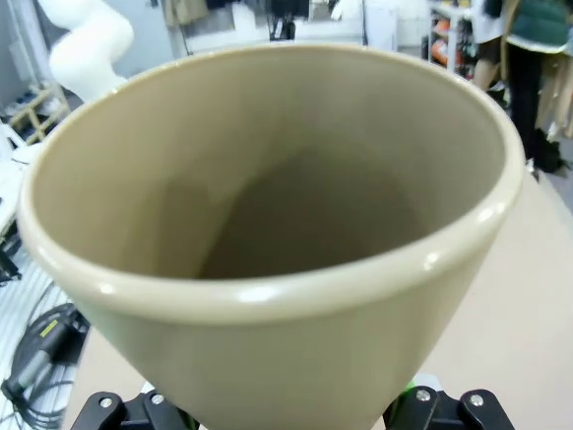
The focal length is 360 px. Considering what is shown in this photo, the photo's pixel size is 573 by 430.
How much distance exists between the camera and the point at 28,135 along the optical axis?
2.24 m

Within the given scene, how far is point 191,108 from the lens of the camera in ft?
0.33

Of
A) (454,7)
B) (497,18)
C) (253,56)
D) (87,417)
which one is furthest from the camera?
(454,7)

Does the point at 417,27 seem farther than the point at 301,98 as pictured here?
Yes

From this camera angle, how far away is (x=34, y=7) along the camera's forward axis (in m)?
2.79

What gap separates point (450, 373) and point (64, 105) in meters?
3.46

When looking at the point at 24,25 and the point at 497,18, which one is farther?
the point at 24,25

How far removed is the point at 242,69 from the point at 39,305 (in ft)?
2.28

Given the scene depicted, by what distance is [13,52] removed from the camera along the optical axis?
7.397 feet

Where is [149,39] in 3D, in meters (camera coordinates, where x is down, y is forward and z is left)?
(-1.801, 3.193, 1.392)

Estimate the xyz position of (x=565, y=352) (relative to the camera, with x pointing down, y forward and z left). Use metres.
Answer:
(0.128, 0.254, -0.272)

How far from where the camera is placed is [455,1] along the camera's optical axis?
2.45 metres

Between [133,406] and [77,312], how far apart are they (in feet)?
1.72

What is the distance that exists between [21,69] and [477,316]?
3571mm

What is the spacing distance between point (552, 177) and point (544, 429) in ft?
6.81

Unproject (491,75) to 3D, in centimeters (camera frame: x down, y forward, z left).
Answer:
(-87.1, 183.7, -124.7)

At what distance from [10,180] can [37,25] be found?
3.39 metres

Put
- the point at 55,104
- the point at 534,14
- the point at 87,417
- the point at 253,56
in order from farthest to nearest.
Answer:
the point at 55,104, the point at 534,14, the point at 253,56, the point at 87,417

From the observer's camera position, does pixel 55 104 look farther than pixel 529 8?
Yes

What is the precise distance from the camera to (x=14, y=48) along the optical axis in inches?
88.34

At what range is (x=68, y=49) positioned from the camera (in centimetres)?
54.7

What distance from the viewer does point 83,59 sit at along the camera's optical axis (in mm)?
574

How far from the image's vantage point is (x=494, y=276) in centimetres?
33.6
